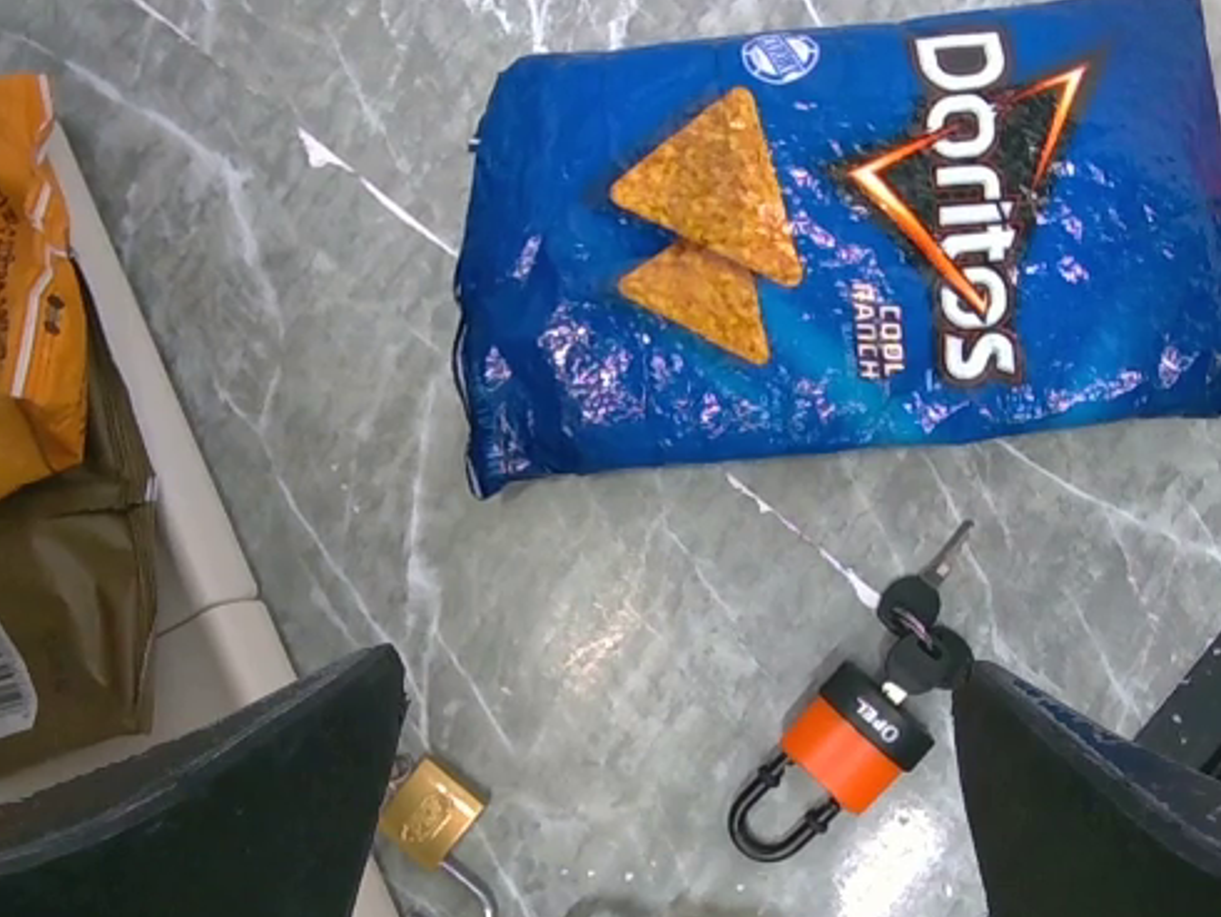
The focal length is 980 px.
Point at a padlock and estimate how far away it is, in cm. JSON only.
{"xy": [853, 738], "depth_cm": 36.3}
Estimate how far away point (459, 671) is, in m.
0.400
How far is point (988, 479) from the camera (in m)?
0.389
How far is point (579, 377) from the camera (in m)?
0.370
